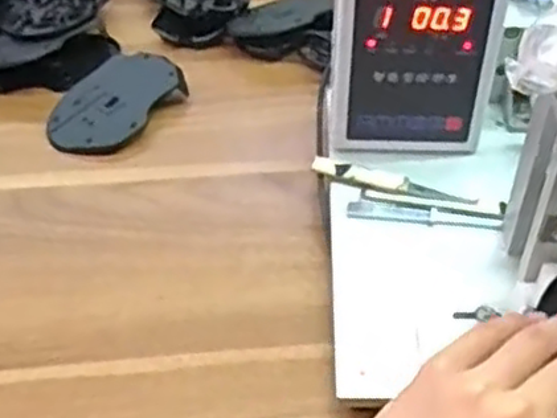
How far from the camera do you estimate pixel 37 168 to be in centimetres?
65.4

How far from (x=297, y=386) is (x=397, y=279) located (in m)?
0.095

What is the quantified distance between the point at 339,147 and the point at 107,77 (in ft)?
0.653

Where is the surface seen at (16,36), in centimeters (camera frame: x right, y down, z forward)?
(-22.1, -14.6, 73.9)

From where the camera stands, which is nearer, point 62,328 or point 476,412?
point 476,412

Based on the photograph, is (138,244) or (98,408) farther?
(138,244)

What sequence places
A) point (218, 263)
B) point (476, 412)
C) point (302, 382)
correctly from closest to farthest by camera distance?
point (476, 412), point (302, 382), point (218, 263)

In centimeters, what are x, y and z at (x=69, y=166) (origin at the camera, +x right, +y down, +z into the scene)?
(-15.7, -3.3, 65.8)

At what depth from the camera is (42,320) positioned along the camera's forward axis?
555 millimetres

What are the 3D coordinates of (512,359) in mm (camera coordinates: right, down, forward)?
(103, 66, 374)

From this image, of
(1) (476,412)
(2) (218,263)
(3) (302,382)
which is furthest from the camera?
(2) (218,263)

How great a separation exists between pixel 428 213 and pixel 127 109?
0.830 ft

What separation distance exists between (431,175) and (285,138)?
121 millimetres

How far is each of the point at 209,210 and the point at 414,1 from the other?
8.14 inches

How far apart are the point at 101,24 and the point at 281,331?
0.351 metres

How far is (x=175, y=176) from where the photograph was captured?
0.647 meters

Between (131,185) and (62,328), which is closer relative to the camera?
(62,328)

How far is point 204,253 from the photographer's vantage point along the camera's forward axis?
1.956 ft

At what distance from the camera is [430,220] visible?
57.3 cm

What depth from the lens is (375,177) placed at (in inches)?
23.35

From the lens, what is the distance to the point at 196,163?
65.3 centimetres

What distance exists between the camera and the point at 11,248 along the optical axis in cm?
59.9

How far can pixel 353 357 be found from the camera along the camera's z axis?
504mm
